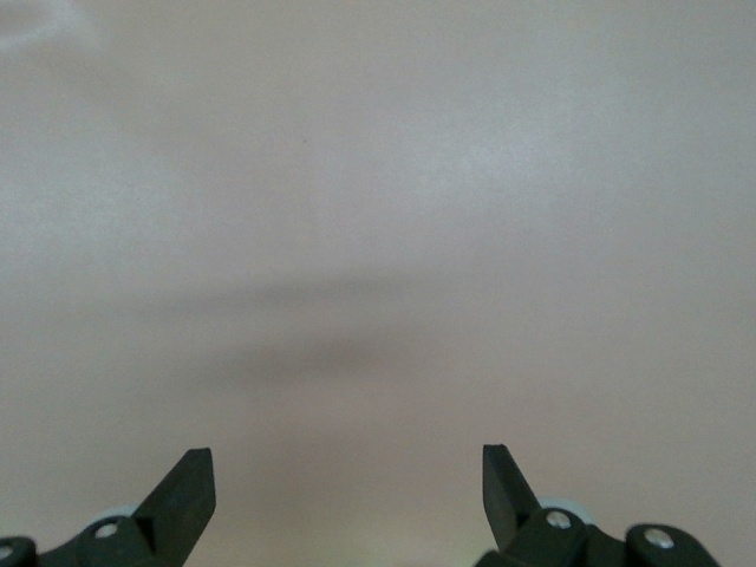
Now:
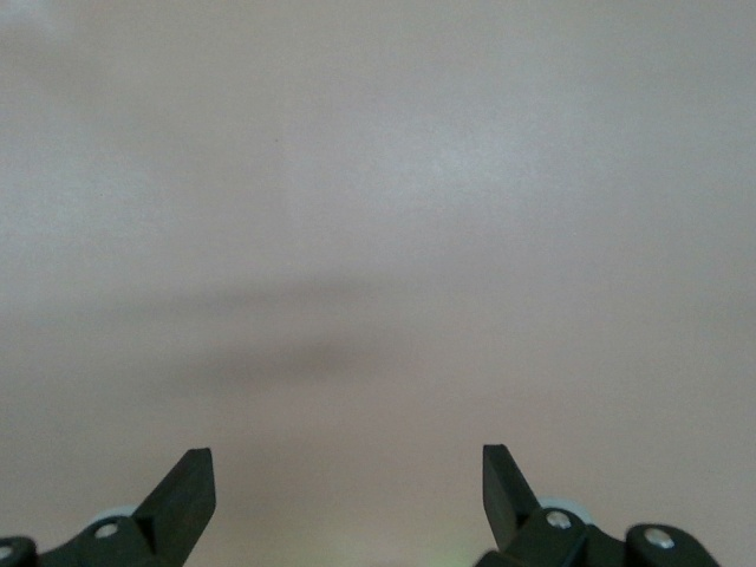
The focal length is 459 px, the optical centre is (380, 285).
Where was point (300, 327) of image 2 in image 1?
[330, 327]
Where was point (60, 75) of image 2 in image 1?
[99, 84]
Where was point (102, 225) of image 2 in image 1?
[138, 227]
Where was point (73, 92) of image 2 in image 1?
[111, 100]
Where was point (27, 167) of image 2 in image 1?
[69, 173]
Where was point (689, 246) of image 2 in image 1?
[734, 241]
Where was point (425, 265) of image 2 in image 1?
[455, 264]
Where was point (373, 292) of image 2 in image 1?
[402, 291]
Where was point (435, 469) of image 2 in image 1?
[465, 470]
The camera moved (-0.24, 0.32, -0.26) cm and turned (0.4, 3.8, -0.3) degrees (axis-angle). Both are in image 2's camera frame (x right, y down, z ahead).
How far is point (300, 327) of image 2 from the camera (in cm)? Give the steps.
Same point in image 1: (330, 327)
Lens distortion: small
Corrected for the turn = (330, 327) rotated by (-0.4, -3.8, 0.3) degrees = (299, 330)
Disparity in y = 330 - 327 = 3 px, too small to triangulate
Depth ≈ 64.0 cm
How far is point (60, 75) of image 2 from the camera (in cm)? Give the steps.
Same point in image 1: (99, 84)
Lens distortion: small
Corrected for the turn = (99, 84) rotated by (-0.4, -3.8, 0.3) degrees = (57, 77)
Disparity in x = 57 - 60 = -3 px, too small to triangulate
Depth ≈ 58.9 cm
